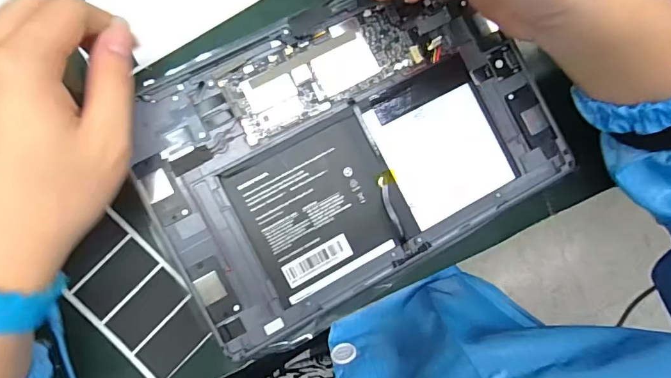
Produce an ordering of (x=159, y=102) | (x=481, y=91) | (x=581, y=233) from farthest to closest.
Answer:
(x=581, y=233)
(x=481, y=91)
(x=159, y=102)

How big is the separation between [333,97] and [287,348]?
0.154 metres

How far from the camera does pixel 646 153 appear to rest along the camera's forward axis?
296 millimetres

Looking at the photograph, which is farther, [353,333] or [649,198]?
[353,333]

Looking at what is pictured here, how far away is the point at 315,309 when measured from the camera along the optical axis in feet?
0.863

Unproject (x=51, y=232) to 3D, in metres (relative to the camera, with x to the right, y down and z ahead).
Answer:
(-0.119, 0.018, 0.169)

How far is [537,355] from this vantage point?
0.256 m

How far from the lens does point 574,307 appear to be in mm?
1203

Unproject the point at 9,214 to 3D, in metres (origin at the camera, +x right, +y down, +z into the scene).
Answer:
(-0.130, 0.010, 0.158)

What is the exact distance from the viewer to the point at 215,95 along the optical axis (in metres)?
0.251

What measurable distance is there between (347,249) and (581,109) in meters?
0.180

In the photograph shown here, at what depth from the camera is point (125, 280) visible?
26.1 centimetres

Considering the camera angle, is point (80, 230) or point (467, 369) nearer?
point (80, 230)

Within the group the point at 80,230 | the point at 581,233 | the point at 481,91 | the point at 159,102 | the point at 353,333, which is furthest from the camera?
the point at 581,233

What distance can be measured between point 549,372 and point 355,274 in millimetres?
112

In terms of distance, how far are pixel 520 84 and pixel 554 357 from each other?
16.8cm

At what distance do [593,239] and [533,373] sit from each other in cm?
103.3

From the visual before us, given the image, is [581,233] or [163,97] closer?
[163,97]

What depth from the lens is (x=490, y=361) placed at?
25.7 cm

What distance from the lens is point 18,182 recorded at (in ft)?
0.517

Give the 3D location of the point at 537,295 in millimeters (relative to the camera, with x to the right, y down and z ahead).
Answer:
(502, 266, 1147)

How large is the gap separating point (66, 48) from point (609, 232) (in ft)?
3.950

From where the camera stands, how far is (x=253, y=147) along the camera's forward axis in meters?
0.256
